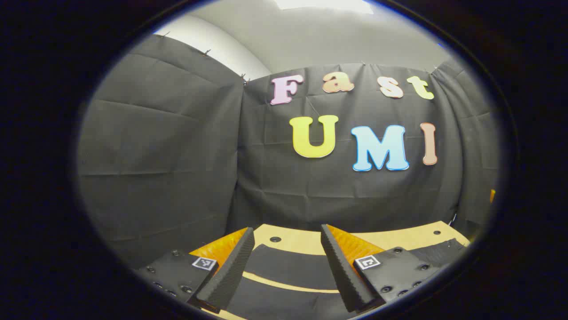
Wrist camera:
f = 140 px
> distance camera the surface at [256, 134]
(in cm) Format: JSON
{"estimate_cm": 128.9}
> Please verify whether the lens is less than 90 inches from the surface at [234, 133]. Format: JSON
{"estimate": true}
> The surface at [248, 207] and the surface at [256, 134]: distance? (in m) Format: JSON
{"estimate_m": 0.787}
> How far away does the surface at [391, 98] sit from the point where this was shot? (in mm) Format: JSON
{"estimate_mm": 734}
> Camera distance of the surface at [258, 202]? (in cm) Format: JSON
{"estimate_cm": 116.7}
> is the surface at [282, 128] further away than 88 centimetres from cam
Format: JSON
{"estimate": true}
